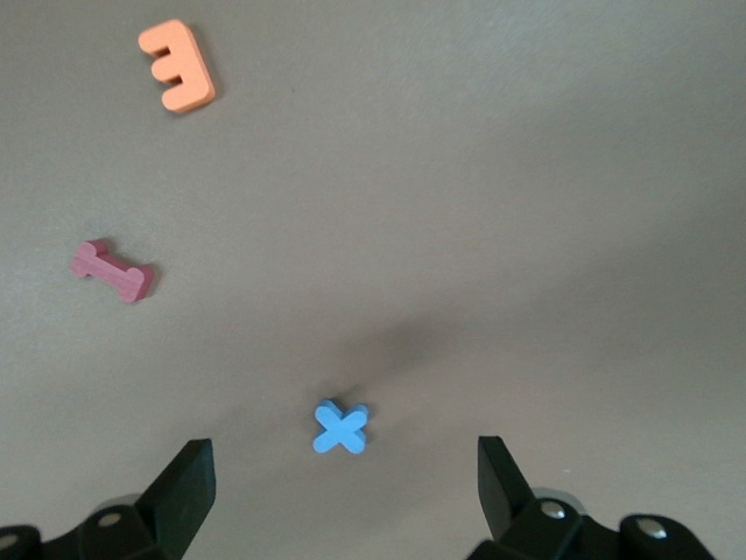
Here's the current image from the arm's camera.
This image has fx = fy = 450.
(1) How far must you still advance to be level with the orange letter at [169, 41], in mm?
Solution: 35 mm.
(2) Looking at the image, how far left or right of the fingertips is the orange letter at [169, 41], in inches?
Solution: Left 2.8 in.
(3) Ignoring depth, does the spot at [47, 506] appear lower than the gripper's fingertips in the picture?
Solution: Yes.
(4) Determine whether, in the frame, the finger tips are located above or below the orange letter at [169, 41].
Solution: Below.
